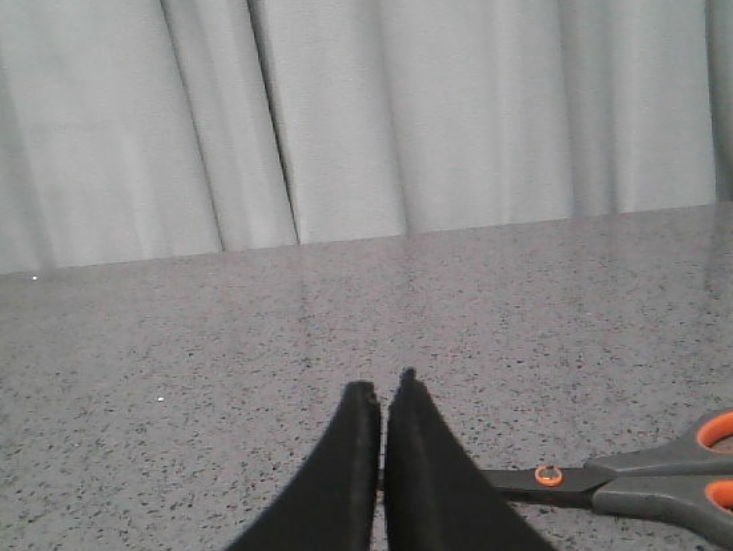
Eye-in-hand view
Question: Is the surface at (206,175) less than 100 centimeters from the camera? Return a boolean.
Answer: True

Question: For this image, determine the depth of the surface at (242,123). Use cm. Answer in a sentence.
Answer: The z-distance from the camera to the surface at (242,123) is 59.0 centimeters.

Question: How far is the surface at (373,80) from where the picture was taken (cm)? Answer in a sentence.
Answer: The distance between the lens and the surface at (373,80) is 58.0 centimeters.

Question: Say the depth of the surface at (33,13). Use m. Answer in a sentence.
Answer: The distance between the lens and the surface at (33,13) is 0.584 meters.

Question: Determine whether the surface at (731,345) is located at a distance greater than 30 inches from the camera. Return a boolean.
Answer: False

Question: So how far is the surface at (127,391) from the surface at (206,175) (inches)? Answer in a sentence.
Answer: The vector from the surface at (127,391) to the surface at (206,175) has a length of 11.1 inches.

